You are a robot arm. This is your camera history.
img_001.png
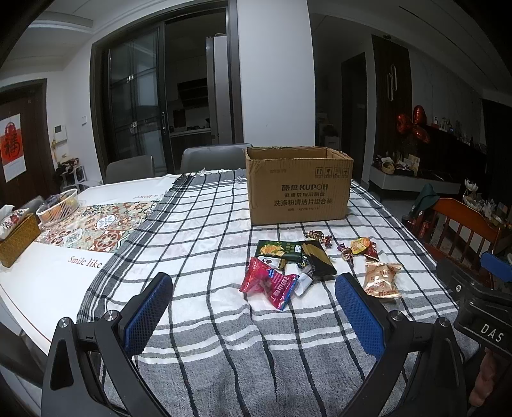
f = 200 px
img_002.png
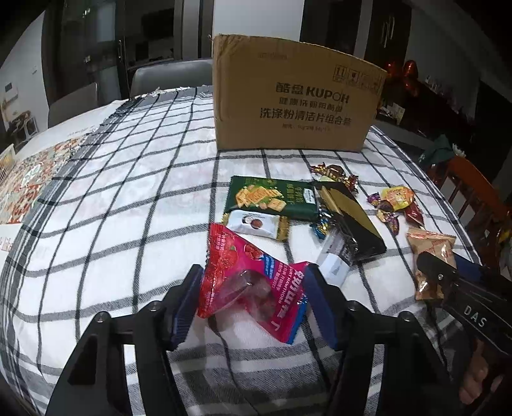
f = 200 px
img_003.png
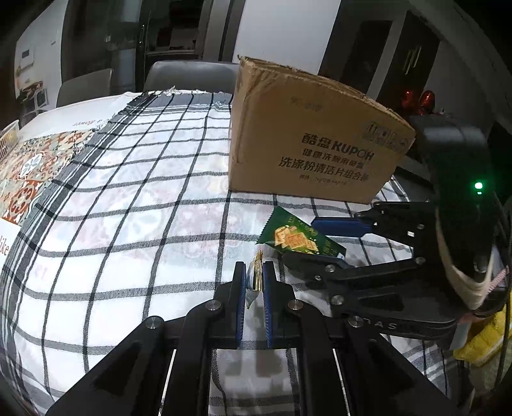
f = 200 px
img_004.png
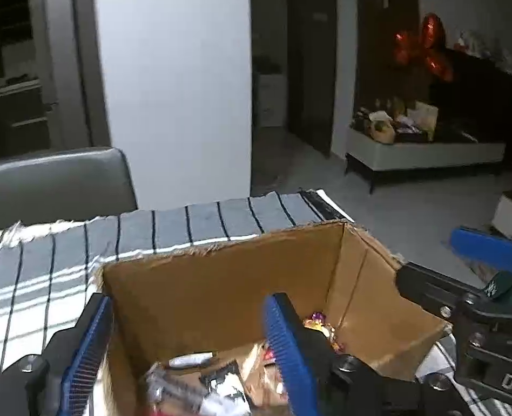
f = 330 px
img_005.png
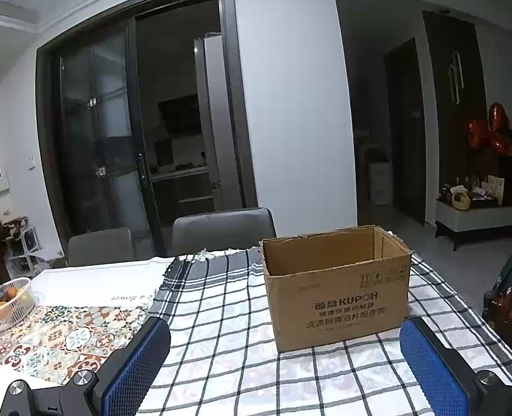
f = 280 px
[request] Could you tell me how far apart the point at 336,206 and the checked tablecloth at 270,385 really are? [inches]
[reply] 54.7 inches
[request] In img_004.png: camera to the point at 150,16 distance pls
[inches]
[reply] 41.4 inches
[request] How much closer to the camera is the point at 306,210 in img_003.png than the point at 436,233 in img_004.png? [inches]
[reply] 66.3 inches
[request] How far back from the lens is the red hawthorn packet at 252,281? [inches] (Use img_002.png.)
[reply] 4.2 inches
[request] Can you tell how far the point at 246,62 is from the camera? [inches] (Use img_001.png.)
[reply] 46.9 inches
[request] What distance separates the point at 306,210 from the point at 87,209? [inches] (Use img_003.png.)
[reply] 11.3 inches
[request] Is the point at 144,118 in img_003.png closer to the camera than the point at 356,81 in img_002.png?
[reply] nope
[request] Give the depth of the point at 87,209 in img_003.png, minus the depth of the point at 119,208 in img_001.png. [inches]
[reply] -16.2 inches
